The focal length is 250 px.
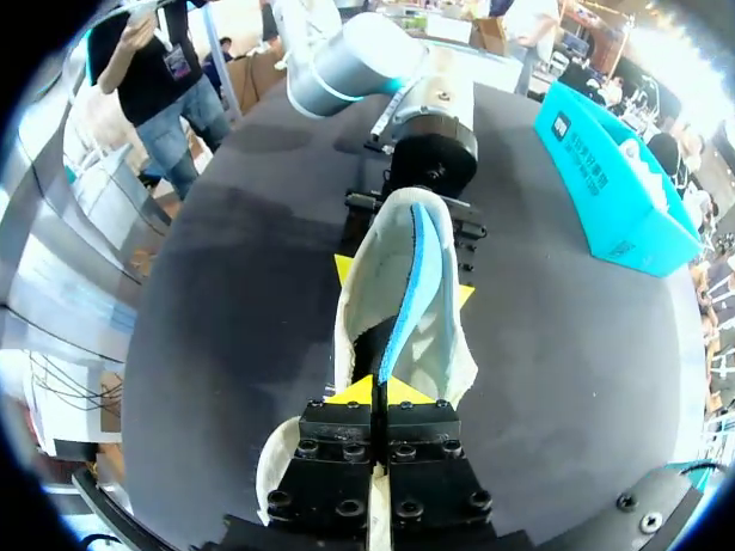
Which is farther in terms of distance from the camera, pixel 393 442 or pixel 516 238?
pixel 516 238

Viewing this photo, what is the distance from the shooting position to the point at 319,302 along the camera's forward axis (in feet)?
0.798

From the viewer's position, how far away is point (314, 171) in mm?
326

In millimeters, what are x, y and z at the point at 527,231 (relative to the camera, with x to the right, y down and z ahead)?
(211, -61, 281)

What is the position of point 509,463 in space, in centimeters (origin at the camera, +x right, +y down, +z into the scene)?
(13.7, 18.3, 16.4)

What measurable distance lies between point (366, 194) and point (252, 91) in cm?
185.8

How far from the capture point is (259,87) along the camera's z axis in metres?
1.319

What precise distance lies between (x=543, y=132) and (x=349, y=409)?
0.602 meters

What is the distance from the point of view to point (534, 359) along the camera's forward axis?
0.211 m

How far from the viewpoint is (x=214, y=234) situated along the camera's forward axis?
0.933 ft

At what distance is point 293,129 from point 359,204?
0.927ft

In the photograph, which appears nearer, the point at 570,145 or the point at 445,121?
the point at 445,121

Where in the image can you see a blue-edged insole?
(422, 280)

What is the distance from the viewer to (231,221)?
0.959 feet

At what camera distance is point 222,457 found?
17.1 centimetres

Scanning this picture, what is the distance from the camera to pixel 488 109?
1.424 ft

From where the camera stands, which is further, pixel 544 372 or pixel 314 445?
pixel 544 372

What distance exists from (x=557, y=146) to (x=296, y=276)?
1.678 ft
